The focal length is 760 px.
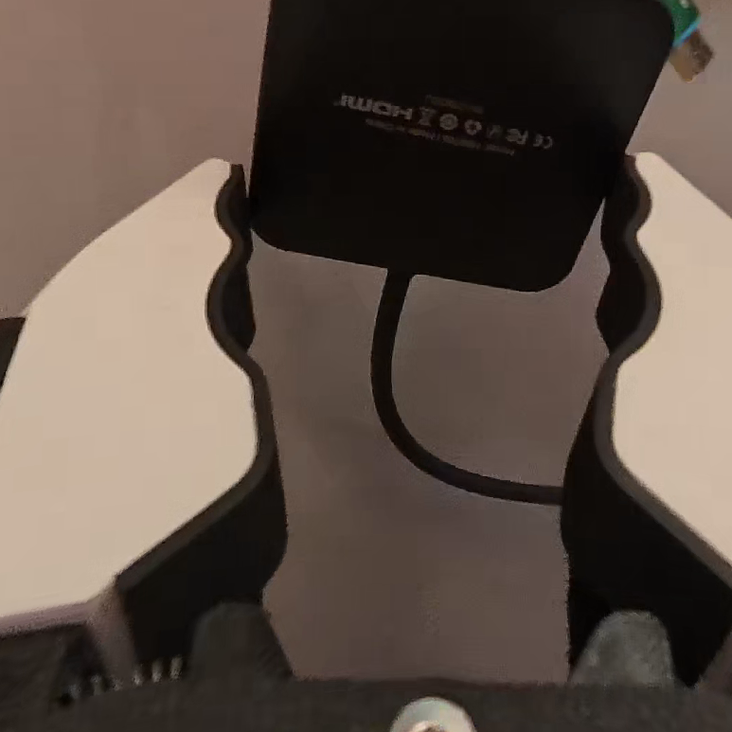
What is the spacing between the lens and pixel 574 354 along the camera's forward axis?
248 mm

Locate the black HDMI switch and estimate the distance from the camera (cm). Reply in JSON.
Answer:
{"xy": [456, 91], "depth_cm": 11.2}

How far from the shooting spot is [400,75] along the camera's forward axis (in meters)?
0.11

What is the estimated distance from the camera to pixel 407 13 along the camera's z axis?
0.341 feet

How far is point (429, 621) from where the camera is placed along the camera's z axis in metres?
0.24
